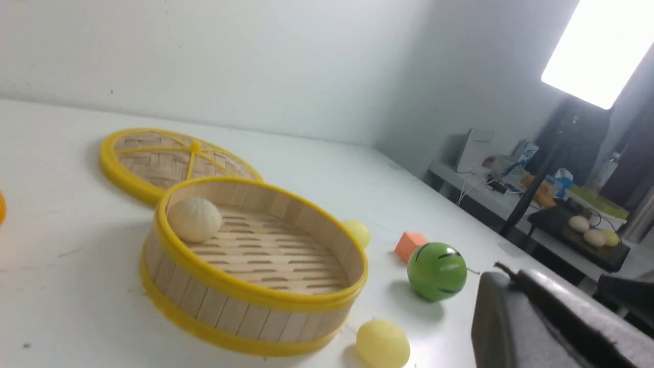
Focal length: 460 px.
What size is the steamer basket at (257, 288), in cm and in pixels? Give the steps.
Real span: about 19.8 cm
Edge pixels: (151, 230), (351, 305)
Span in the image = sqrt((351 - 151)^2 + (305 - 230)^2) = 214 px
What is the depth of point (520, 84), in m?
1.563
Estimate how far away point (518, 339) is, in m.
0.088
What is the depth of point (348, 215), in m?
0.778
